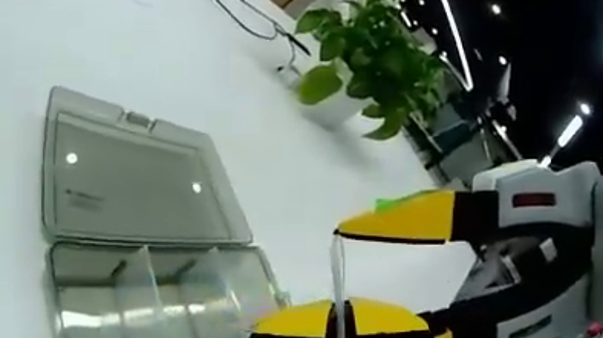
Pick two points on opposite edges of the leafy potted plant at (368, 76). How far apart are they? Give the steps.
True span ≈ 28.1 cm
Edge pixels: (350, 12), (387, 138)
Span in the image = sqrt((387 - 350)^2 + (138 - 12)^2) = 131 px
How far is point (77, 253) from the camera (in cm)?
12.1
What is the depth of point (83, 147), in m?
0.165
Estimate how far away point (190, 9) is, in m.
0.487
